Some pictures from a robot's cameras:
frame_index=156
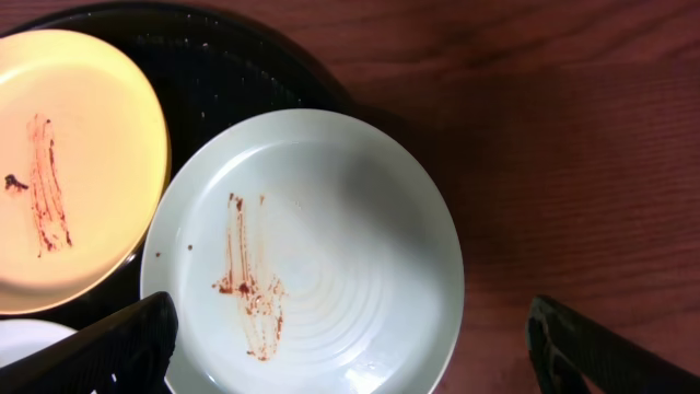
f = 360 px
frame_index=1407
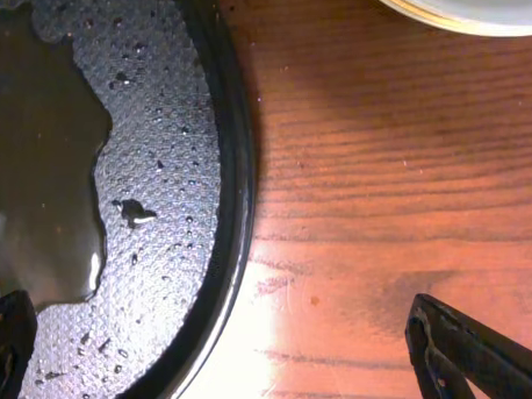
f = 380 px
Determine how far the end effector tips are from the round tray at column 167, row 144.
4.2 inches.
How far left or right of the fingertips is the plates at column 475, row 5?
Right: 3.8 inches.
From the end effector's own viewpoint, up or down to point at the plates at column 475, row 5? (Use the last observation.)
Up.
